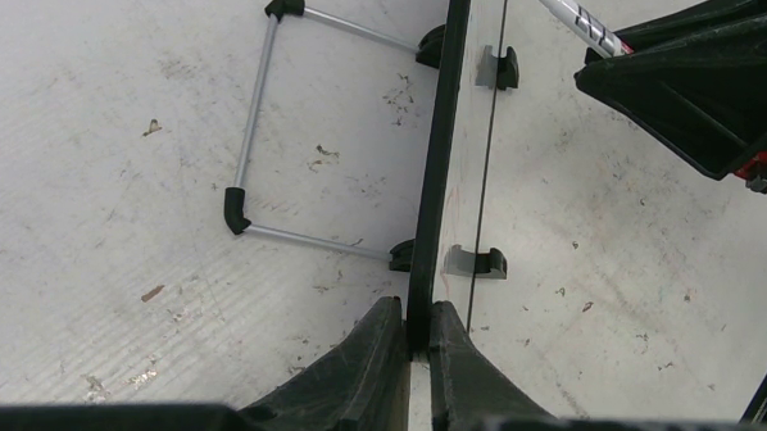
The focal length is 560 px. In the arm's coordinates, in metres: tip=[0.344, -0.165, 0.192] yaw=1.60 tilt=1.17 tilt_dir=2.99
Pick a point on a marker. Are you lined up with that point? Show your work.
Marker: at (573, 16)
Going straight down, the gripper lands at: (303, 351)
Offset right in the picture ≈ 0.081 m
Offset up in the picture ≈ 0.138 m
Picture right, in the arm's axes = (cos(yaw), sin(yaw)) = (cos(1.60), sin(1.60)) = (-0.029, 1.000)
Picture up, in the arm's axes = (-sin(yaw), cos(yaw)) = (-1.000, -0.029)
Move = offset right × picture right + offset up × picture up = 0.081 × (-0.029, 1.000) + 0.138 × (-1.000, -0.029) = (-0.140, 0.077) m
New position = tip + move = (0.344, -0.165) + (-0.140, 0.077) = (0.204, -0.088) m
Distance to move = √((-0.140)² + 0.077²) = 0.160 m
Lined up (within 0.02 m)? 0.160 ≥ 0.02, so no
